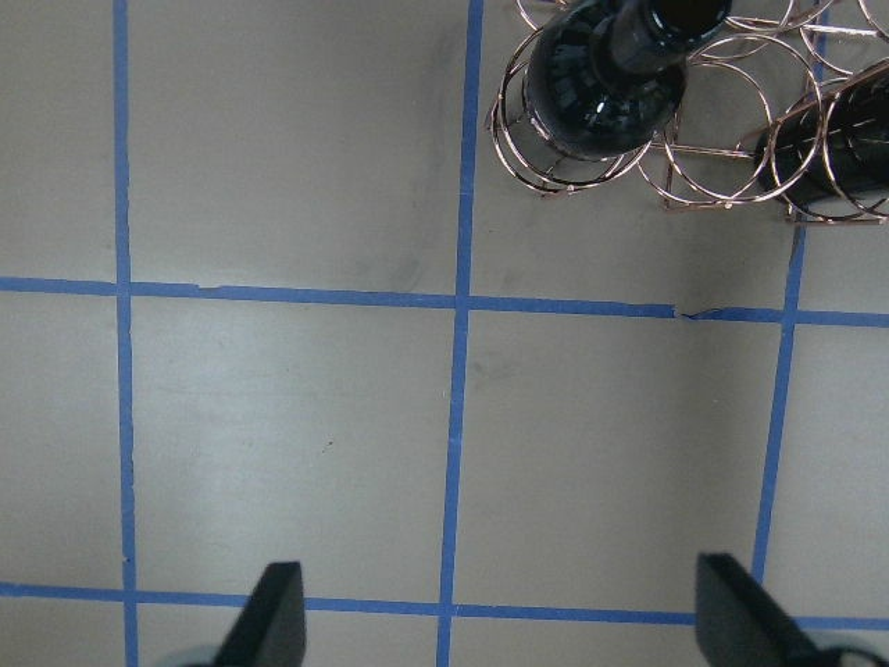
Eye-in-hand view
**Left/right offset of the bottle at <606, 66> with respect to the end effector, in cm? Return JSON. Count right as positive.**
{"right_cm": 5.2}

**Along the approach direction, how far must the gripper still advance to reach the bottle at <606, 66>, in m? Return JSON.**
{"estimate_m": 0.115}

